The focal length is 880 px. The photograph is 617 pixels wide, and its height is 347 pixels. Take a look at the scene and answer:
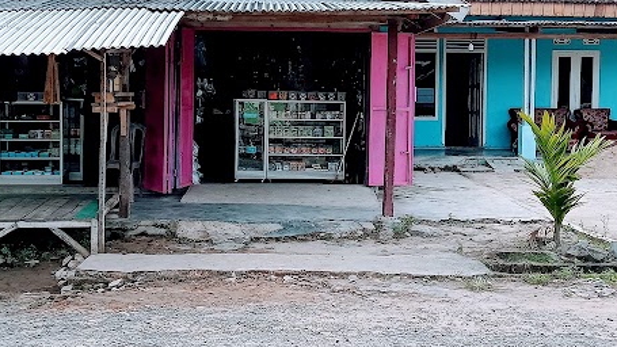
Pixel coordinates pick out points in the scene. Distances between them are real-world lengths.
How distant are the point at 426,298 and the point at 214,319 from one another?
1.82m

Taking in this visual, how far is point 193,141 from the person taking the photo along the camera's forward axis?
12.8 m

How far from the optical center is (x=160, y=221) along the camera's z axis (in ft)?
32.1

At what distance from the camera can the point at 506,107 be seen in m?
17.7

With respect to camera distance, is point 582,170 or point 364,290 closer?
point 364,290

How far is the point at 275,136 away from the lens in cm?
1319

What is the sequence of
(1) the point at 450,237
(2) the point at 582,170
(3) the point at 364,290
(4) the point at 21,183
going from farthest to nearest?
(2) the point at 582,170 → (4) the point at 21,183 → (1) the point at 450,237 → (3) the point at 364,290

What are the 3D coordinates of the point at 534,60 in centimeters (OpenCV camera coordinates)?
(451, -226, 1747)

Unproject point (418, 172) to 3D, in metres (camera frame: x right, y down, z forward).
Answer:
(1.98, -0.02, 15.90)

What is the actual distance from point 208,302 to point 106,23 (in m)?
3.02

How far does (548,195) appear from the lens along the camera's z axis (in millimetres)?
8860

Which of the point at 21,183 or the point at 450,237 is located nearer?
the point at 450,237

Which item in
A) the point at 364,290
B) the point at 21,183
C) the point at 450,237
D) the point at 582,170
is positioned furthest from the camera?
the point at 582,170

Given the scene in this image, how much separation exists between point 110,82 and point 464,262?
4071mm

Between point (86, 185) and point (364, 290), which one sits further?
point (86, 185)

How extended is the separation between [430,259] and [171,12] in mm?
3615

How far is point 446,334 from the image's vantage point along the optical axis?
6298 mm

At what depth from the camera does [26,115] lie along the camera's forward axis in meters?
11.8

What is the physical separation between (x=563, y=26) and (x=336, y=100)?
5.60 m

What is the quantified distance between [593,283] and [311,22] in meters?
5.04

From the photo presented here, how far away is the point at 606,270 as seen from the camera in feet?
27.7

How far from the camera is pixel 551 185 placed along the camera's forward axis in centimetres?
896

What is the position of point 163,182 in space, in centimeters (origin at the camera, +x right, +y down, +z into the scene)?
(-196, 12, 1179)
